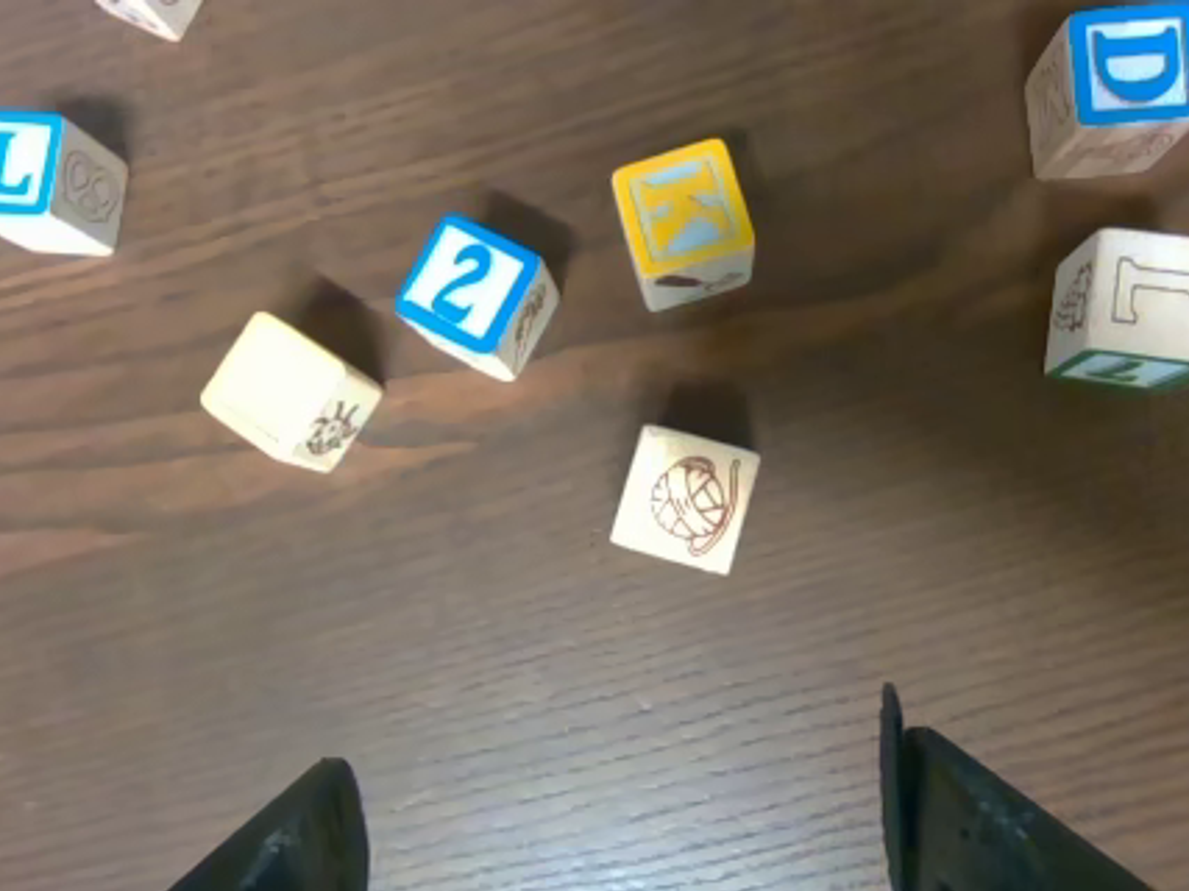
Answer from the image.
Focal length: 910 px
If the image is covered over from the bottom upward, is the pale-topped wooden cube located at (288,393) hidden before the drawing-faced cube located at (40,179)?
Yes.
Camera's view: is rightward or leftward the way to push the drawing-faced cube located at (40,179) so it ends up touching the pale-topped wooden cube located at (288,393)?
Rightward.
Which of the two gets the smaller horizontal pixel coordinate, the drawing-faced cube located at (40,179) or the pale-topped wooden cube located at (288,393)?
The drawing-faced cube.
